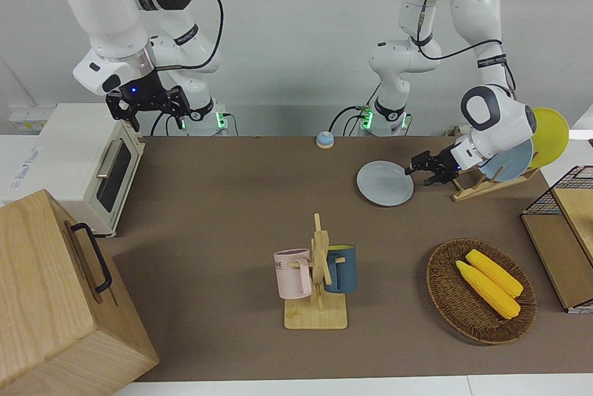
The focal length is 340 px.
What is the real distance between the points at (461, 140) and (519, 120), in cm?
13.8
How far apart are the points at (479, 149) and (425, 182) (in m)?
0.223
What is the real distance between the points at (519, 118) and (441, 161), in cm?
21.4
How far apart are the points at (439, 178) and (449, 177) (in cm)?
3.2
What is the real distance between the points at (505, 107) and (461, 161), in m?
0.159
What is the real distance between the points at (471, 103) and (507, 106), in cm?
7.9
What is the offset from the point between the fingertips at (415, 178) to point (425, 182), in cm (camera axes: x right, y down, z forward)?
3.9, 1.1, 1.6
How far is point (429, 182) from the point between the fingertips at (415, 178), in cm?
4.8
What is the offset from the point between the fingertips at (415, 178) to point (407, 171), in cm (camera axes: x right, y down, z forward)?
-3.6, -1.8, -3.7
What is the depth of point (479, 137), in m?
0.864
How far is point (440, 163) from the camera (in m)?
0.968
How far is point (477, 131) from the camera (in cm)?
86.6
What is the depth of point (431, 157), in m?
0.959
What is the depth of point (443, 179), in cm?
104.6
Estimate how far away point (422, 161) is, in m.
0.962
